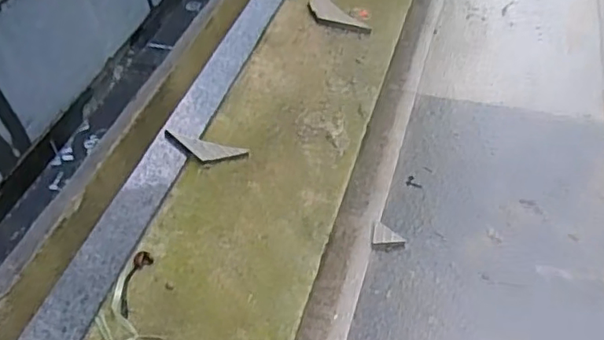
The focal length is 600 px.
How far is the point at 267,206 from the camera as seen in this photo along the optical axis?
1.227m

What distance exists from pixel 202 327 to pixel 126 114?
1.528 feet

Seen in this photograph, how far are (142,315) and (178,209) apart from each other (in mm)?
233

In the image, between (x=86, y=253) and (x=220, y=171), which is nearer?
(x=86, y=253)

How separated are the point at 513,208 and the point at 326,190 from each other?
2.070 ft

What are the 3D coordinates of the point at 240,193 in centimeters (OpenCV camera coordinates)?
(-12.9, 4.8, 125.6)

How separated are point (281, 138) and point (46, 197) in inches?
19.85

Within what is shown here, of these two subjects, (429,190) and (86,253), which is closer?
(86,253)

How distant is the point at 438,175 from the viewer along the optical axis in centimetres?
168.1

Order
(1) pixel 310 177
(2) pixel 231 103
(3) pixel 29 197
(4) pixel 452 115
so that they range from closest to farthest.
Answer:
(3) pixel 29 197
(1) pixel 310 177
(2) pixel 231 103
(4) pixel 452 115

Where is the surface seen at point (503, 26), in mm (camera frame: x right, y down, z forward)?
(728, -518, 2135)

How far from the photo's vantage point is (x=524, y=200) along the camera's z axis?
5.314 ft

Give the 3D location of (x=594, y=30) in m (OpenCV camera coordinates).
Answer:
(1.035, -0.494, 2.089)

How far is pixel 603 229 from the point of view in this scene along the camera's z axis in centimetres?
154.7

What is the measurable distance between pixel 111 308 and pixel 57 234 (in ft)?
0.536

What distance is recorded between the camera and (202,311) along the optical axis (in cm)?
108.2

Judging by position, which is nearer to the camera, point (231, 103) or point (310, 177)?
point (310, 177)

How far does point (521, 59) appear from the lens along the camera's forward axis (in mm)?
2006

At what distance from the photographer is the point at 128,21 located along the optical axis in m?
1.946

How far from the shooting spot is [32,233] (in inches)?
40.76

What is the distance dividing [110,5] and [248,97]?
0.679m

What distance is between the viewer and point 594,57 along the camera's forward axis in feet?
6.623

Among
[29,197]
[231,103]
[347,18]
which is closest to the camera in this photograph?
[29,197]
